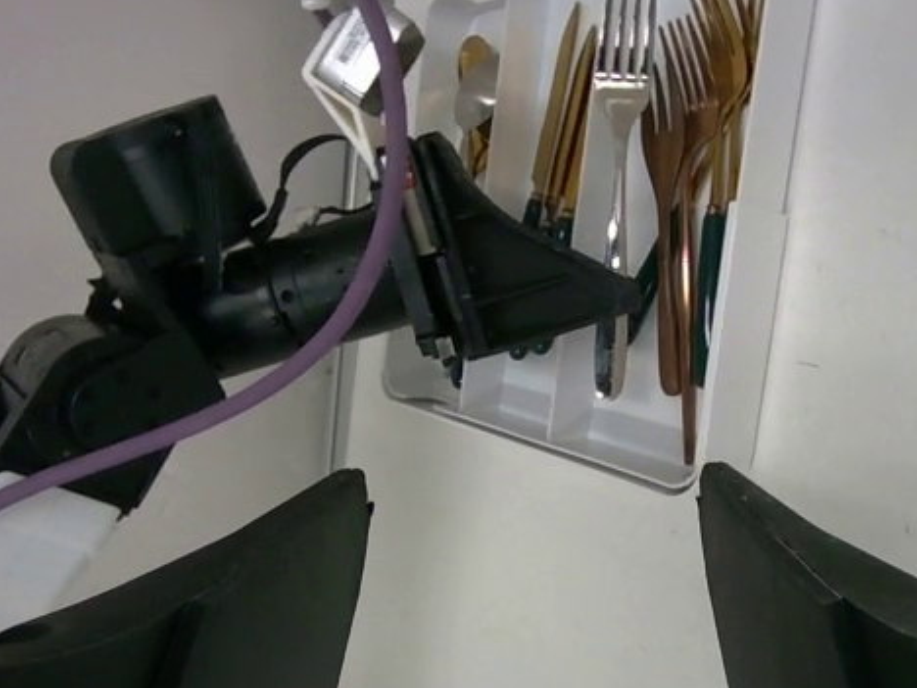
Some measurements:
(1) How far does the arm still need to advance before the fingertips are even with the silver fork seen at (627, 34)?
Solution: approximately 323 millimeters
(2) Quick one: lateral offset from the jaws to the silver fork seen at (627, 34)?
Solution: 43 millimeters right
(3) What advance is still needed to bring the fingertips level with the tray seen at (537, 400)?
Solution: approximately 211 millimeters
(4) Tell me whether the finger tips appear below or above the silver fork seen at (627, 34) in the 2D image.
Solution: below
